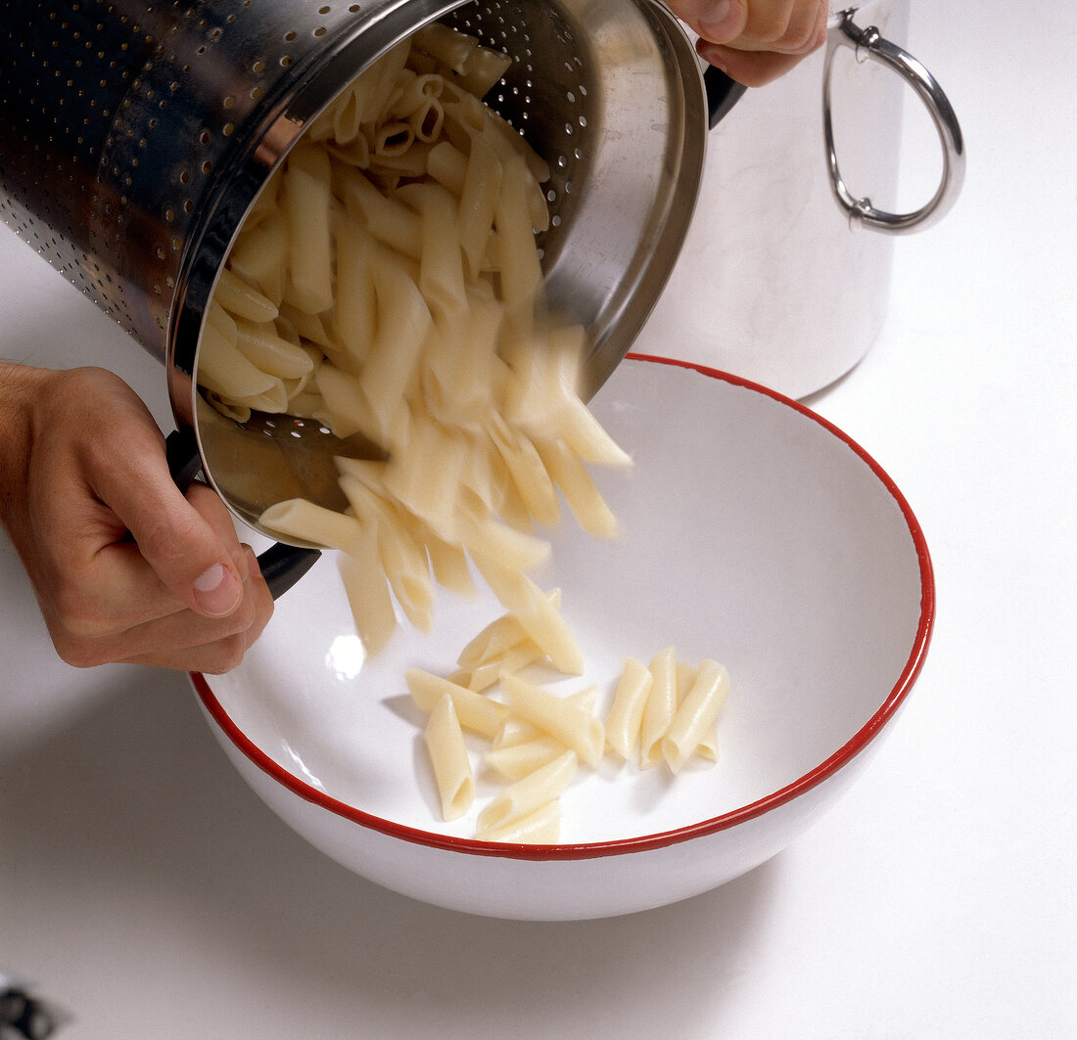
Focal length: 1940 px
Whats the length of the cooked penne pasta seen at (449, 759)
53 mm or so.
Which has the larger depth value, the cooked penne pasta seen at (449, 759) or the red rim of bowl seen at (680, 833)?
The cooked penne pasta, I'd say.
